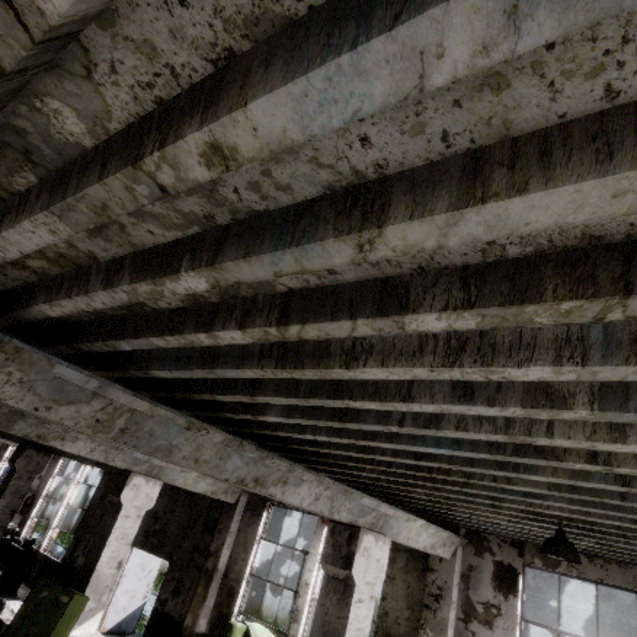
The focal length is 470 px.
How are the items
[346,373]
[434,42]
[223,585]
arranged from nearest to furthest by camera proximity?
[434,42], [346,373], [223,585]

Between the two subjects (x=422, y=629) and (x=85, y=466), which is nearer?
(x=422, y=629)

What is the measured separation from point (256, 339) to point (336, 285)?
0.69 meters

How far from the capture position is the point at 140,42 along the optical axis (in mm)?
1253

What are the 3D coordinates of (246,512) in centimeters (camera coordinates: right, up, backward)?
(-179, -492, -1245)

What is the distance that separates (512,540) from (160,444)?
680 cm

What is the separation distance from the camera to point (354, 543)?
6429mm

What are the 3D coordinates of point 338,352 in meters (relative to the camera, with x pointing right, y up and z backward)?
(0.12, -0.19, -2.72)

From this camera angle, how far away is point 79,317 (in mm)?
3784

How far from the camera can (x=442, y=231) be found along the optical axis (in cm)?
135

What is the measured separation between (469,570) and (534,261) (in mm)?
8633

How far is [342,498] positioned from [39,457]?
1203 centimetres

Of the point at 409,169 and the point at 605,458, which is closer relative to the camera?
the point at 409,169

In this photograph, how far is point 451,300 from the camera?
1.76 m

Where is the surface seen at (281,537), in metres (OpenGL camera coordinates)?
(-1.71, -10.61, -23.74)

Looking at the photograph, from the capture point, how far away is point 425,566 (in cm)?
904

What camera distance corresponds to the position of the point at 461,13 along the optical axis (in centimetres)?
79

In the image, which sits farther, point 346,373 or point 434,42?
point 346,373

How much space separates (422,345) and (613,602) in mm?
17499

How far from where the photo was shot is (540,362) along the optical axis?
1.97m

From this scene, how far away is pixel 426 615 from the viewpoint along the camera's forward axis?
8.41 metres

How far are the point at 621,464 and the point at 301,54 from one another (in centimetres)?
316

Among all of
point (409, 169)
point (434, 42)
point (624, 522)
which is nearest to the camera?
point (434, 42)
